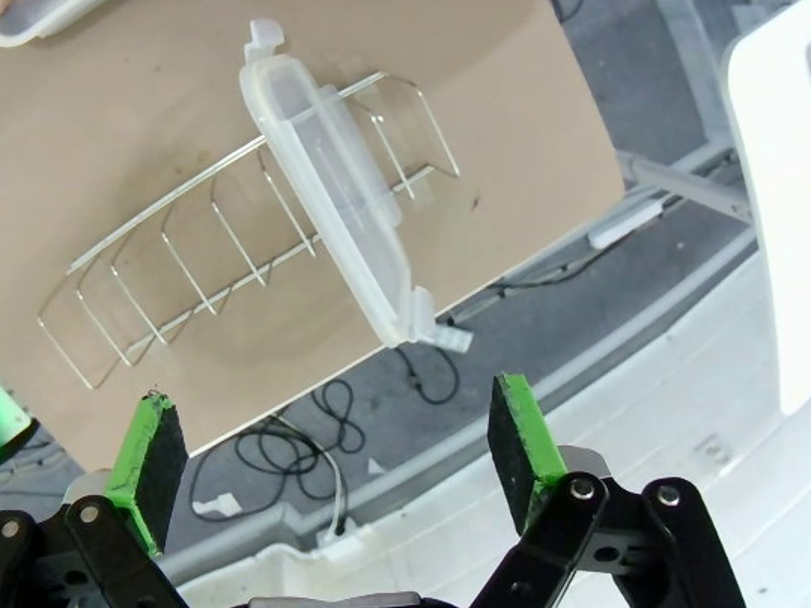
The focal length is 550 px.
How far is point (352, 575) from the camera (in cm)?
143.8
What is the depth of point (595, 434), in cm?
146.1
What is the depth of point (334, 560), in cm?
151.1
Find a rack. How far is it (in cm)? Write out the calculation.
Pixel: (405, 136)
Opposite edges: (140, 212), (200, 312)
Apparent size = √((200 − 140)² + (312 − 212)²) = 117 px
Real size ≈ 9.6 cm
Depth = focal length × real size / apparent size = 550 × 9.6 / 117 = 45.1 cm
